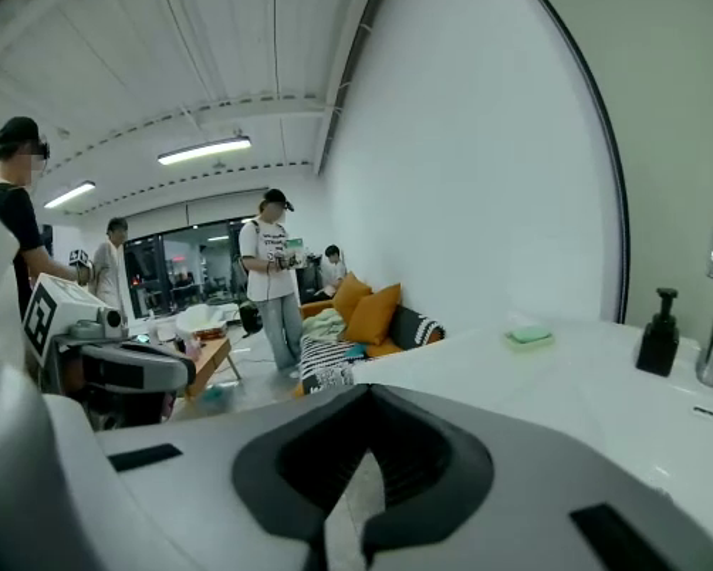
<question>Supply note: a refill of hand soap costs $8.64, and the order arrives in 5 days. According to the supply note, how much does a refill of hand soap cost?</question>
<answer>A refill of hand soap costs $8.64.</answer>
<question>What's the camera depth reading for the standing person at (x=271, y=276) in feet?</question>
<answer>5.7</answer>
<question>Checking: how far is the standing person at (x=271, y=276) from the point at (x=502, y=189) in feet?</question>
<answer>5.5</answer>
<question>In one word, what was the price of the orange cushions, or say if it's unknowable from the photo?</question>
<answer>Unknowable</answer>
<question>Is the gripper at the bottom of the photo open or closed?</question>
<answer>Closed, tips together</answer>
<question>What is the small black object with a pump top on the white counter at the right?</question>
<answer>A soap dispenser</answer>
